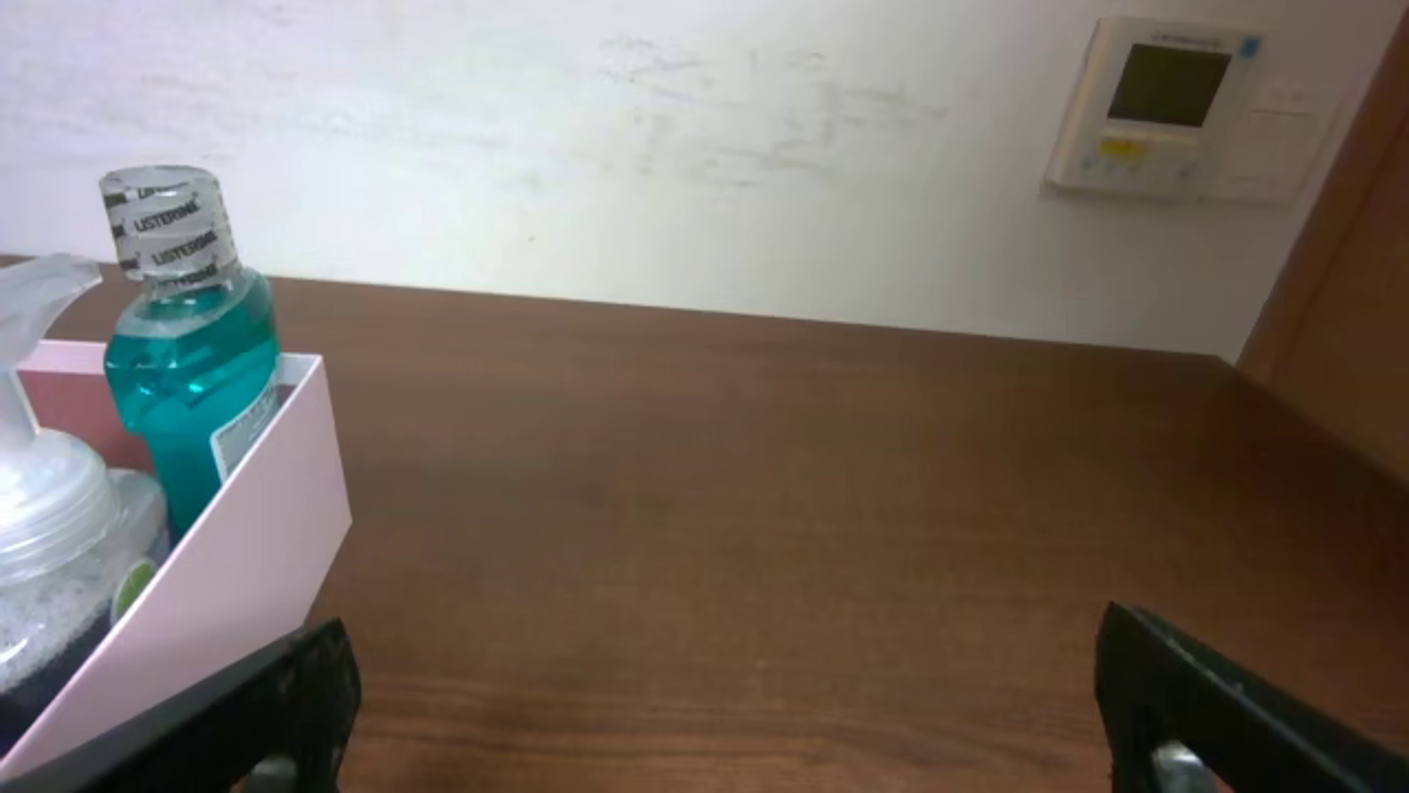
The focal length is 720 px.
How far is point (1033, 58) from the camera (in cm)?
52.8
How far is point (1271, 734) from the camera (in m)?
0.061
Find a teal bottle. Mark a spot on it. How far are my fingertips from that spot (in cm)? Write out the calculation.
Where the fingertips would meet: at (696, 656), depth ≈ 9.5 cm
Teal bottle: at (192, 351), depth ≈ 23.2 cm
Forward = object depth - fingertip depth = 23.2 - 9.5 = 13.7 cm
Right of the fingertips ≈ -16.6 cm
Down from the fingertips ≈ -4.9 cm
Total distance = √(forward² + right² + down²) = √(13.7² + (-16.6)² + (-4.9)²) = 22.1 cm
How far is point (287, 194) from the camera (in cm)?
56.4
